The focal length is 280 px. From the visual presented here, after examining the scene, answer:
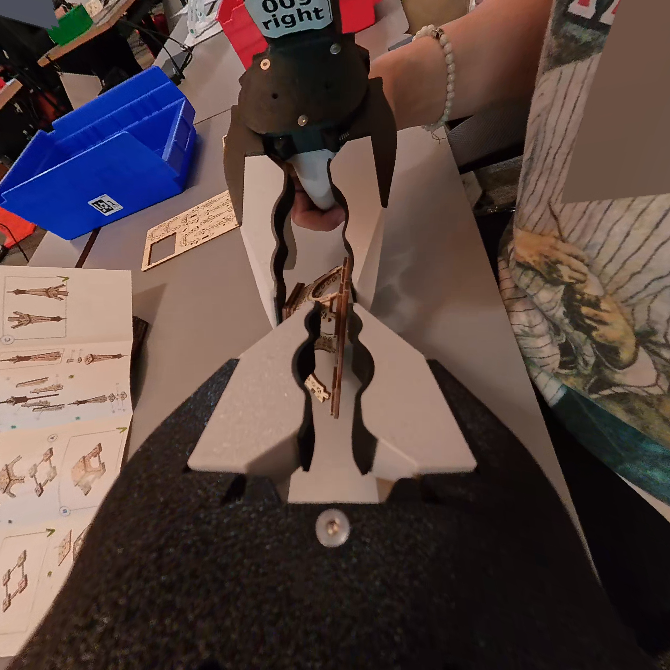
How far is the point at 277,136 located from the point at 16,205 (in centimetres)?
55.7

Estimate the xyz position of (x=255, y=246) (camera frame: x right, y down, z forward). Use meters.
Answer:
(-0.046, -0.051, 0.163)

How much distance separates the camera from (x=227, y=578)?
4.4 cm

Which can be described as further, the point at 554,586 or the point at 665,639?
the point at 665,639

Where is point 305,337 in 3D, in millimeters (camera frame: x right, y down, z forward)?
(-11, 1, 107)

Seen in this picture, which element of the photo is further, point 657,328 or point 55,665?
point 657,328

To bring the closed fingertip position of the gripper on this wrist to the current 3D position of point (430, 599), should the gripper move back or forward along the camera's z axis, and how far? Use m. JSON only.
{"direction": "back", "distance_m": 0.110}

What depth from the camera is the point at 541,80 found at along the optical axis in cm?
16.0

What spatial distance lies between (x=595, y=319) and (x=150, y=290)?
1.496 ft

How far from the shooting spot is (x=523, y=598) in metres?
0.042

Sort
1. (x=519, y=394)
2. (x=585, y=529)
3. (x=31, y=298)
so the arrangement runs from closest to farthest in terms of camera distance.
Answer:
1. (x=519, y=394)
2. (x=585, y=529)
3. (x=31, y=298)

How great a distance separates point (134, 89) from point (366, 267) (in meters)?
0.643

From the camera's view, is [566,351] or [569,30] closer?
[569,30]

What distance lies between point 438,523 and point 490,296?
21.9 centimetres

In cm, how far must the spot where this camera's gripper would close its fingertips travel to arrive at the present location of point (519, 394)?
14.5

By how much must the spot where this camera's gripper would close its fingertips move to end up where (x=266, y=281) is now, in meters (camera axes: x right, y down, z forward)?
(-0.040, -0.016, 0.008)

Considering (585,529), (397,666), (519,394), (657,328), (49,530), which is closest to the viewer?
(397,666)

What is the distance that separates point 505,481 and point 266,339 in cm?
8.4

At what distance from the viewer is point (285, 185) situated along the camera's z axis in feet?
0.528

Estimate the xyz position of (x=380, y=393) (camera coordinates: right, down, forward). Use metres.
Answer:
(0.013, 0.017, 0.083)

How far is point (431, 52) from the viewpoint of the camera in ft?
0.700

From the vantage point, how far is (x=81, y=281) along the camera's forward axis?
315 mm

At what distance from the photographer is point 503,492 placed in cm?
5.9

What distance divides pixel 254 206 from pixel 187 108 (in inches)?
20.74

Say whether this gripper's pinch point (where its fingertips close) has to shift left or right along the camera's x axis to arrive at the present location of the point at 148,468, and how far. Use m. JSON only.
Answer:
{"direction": "left", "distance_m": 0.042}

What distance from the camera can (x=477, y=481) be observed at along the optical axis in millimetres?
61

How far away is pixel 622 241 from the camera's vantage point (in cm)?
12.9
